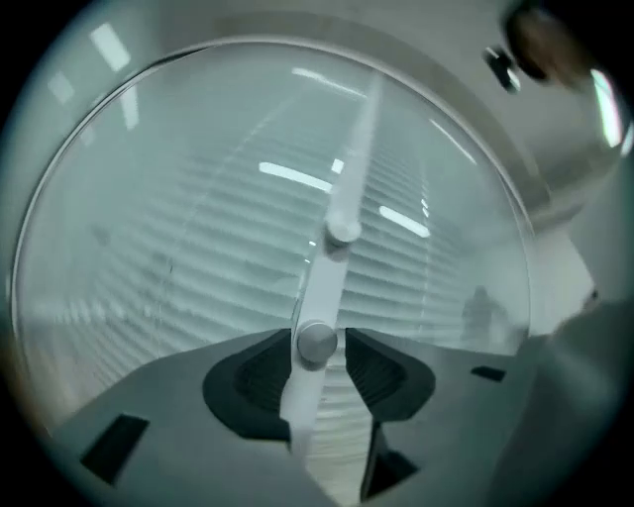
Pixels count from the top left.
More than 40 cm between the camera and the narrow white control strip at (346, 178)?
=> No
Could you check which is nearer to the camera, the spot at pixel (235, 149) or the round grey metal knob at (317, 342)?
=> The round grey metal knob at (317, 342)
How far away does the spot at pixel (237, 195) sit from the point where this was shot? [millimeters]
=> 162 mm
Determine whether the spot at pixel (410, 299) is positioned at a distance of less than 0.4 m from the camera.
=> Yes
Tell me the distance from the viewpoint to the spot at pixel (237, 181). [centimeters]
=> 16.6 cm
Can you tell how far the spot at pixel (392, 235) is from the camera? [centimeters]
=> 19.7 cm
